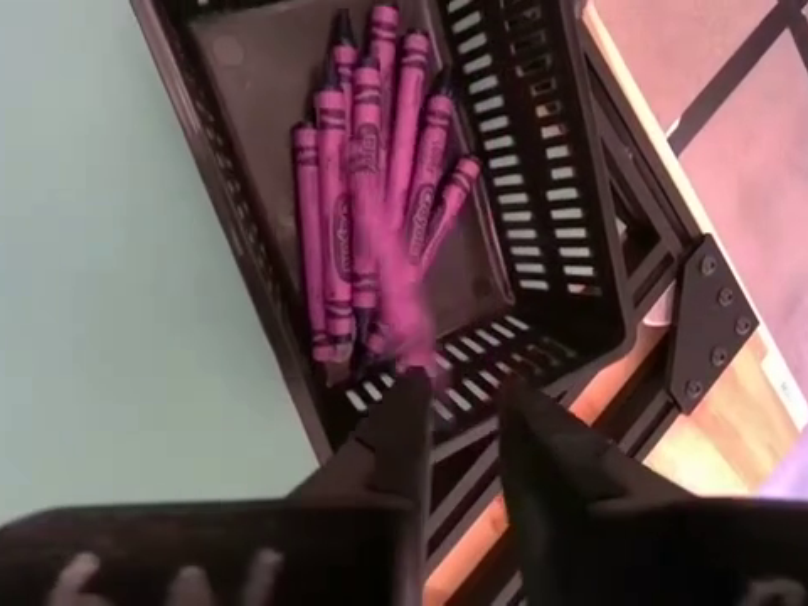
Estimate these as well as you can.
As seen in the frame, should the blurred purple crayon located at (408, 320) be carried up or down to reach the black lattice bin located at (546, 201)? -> Up.
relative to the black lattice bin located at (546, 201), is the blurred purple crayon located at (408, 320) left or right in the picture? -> Left.
